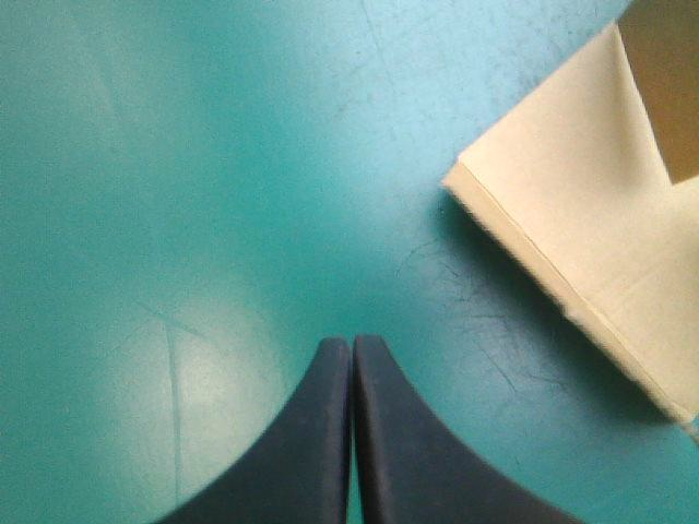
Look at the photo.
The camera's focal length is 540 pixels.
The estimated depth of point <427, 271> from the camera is 30 cm.
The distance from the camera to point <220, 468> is 30 cm.
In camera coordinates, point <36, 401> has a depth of 31 cm.
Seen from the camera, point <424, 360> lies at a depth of 30 cm.
